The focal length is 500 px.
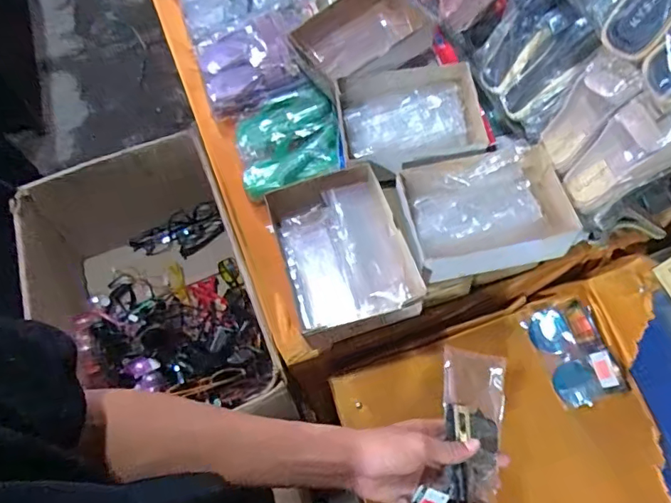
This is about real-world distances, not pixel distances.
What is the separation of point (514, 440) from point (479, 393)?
33.0 centimetres

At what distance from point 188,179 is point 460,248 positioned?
614 mm

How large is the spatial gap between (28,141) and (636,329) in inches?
78.30

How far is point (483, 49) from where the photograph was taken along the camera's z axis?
2.789 feet

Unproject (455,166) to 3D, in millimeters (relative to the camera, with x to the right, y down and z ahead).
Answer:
(172, -122, 715)

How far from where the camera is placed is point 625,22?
1.726ft

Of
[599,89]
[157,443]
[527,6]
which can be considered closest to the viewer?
[157,443]

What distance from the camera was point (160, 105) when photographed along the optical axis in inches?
80.14

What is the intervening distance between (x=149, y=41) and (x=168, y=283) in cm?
146.2

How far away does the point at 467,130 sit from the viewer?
76.5 centimetres

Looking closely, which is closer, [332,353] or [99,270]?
[332,353]

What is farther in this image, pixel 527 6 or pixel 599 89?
pixel 527 6

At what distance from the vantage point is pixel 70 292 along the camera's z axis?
94.6 centimetres

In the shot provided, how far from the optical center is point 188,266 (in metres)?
1.085

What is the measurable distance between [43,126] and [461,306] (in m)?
1.720

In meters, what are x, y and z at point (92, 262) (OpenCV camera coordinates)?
(-0.525, 0.025, 1.081)

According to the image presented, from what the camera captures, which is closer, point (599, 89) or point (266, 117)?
point (599, 89)

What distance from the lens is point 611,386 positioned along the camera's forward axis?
70.8cm

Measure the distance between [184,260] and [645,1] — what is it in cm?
91.4

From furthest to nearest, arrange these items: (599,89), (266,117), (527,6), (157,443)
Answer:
(266,117) → (527,6) → (599,89) → (157,443)

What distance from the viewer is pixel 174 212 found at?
3.599 ft

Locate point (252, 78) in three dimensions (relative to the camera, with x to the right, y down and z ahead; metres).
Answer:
(-0.157, -0.328, 0.947)

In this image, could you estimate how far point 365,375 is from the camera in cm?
74.4
